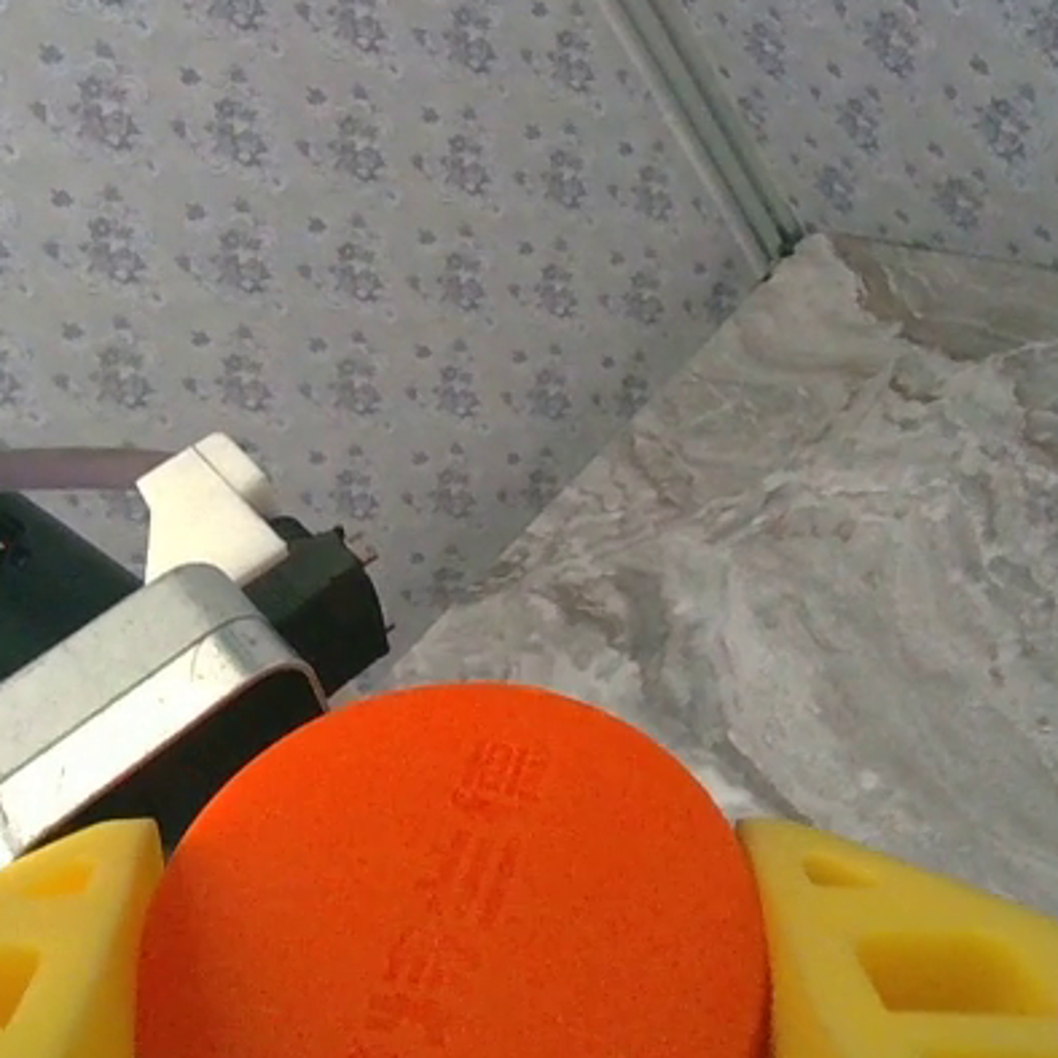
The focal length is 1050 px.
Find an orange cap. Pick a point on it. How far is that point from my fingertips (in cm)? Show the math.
Where the fingertips would meet: at (447, 884), depth ≈ 9.3 cm
Orange cap: at (465, 908), depth ≈ 8.1 cm
Forward = object depth - fingertip depth = 8.1 - 9.3 = -1.2 cm
Right of the fingertips ≈ 0.1 cm
Down from the fingertips ≈ -0.3 cm
Total distance = √(forward² + right² + down²) = √((-1.2)² + 0.1² + (-0.3)²) = 1.2 cm
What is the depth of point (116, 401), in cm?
73.3
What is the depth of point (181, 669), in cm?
12.2
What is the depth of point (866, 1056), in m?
0.062
